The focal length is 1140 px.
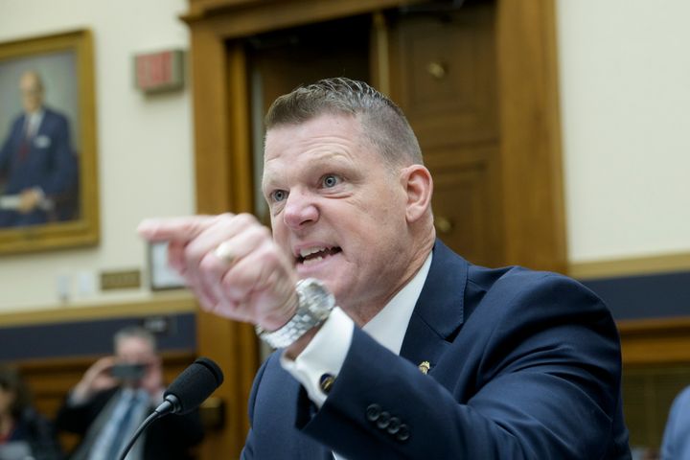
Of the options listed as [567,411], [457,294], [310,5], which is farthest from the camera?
[310,5]

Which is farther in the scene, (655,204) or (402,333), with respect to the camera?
(655,204)

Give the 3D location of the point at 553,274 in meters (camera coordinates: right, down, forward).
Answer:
(0.37, 0.08, 2.03)

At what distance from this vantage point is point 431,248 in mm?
2406

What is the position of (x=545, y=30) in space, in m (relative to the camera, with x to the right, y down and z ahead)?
(1.09, -1.08, 6.16)

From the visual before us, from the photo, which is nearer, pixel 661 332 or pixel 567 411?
pixel 567 411

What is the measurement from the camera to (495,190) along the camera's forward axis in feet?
21.4

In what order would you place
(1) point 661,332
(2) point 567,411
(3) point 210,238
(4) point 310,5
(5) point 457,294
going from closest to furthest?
(3) point 210,238, (2) point 567,411, (5) point 457,294, (1) point 661,332, (4) point 310,5

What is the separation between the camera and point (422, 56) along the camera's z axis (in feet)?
22.0

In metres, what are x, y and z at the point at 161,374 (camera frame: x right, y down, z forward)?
(-1.18, 0.93, 7.33)

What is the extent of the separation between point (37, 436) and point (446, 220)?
258 cm

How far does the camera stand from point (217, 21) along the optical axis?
7.25m

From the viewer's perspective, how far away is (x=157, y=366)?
19.6 feet

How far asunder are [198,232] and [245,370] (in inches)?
227

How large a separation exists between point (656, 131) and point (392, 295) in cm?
393

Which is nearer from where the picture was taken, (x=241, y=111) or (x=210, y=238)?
(x=210, y=238)

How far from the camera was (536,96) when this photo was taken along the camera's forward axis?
6168 mm

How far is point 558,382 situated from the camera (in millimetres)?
1798

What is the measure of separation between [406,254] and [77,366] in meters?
5.63

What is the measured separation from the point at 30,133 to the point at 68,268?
0.99 meters

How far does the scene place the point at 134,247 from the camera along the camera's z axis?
7.52m

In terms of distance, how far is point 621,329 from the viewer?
5.84 metres

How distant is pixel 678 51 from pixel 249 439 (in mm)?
4134
